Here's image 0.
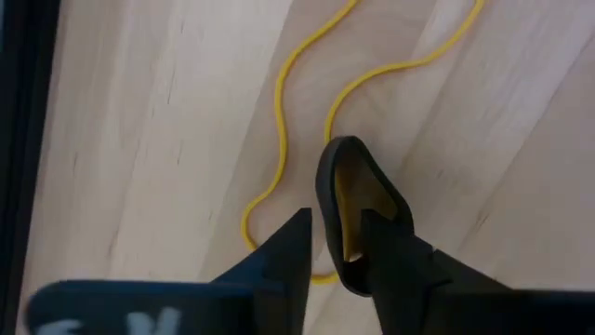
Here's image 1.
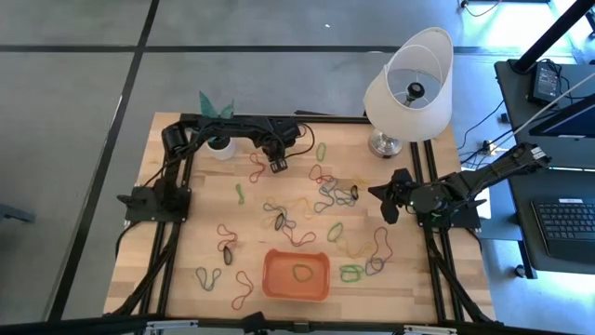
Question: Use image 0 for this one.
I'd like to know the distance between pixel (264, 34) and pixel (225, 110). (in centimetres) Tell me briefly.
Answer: Looks like 3.3 centimetres.

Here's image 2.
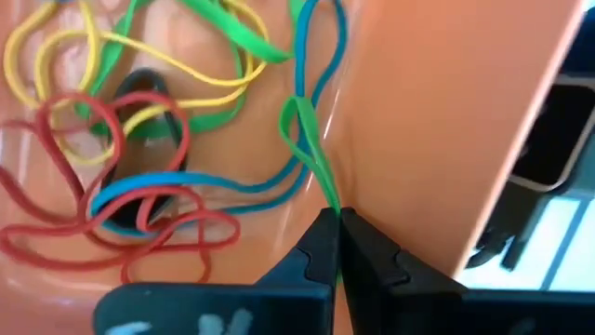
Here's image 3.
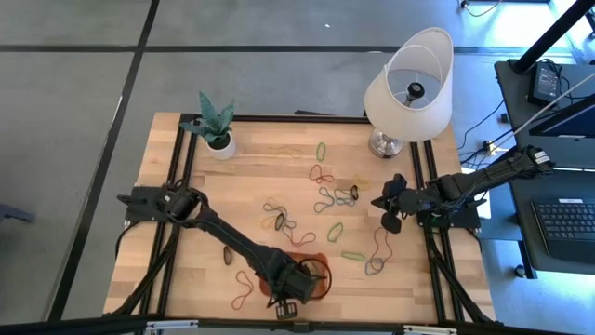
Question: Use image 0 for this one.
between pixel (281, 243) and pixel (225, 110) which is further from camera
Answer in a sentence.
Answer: That would be pixel (225, 110).

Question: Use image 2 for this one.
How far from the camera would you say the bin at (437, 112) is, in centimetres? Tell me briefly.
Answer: Roughly 8.5 centimetres.

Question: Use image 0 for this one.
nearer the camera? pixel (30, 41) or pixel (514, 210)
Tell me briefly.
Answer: Pixel (514, 210), it seems.

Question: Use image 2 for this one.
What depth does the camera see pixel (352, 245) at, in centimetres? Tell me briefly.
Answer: 8.1 centimetres, roughly.

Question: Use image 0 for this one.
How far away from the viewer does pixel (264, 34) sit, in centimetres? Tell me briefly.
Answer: About 11.2 centimetres from the camera.

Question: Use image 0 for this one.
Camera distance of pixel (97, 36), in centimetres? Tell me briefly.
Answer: 12.8 centimetres or so.

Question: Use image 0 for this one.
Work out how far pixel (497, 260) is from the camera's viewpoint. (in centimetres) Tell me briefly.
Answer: Roughly 10.9 centimetres.

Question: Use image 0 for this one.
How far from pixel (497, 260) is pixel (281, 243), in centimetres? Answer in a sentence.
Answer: It's about 8.5 centimetres.

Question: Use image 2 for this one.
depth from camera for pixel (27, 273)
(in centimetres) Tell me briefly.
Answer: Roughly 11.8 centimetres from the viewpoint.

